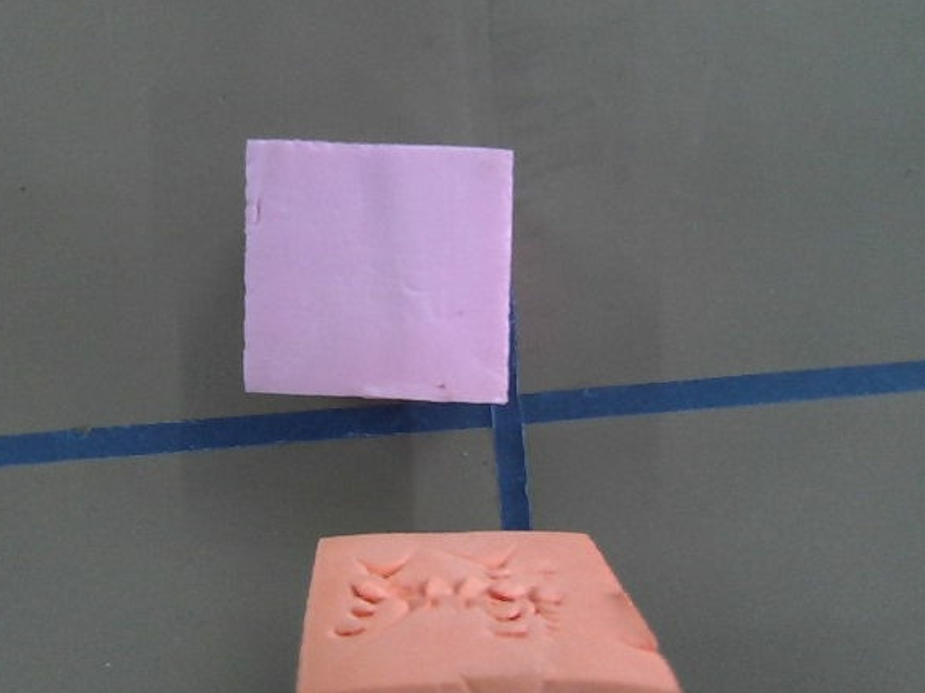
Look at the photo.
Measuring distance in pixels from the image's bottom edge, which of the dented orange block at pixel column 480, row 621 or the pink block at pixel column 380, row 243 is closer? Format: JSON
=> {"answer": "the dented orange block"}
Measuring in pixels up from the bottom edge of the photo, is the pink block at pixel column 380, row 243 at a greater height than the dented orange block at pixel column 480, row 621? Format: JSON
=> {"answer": "yes"}
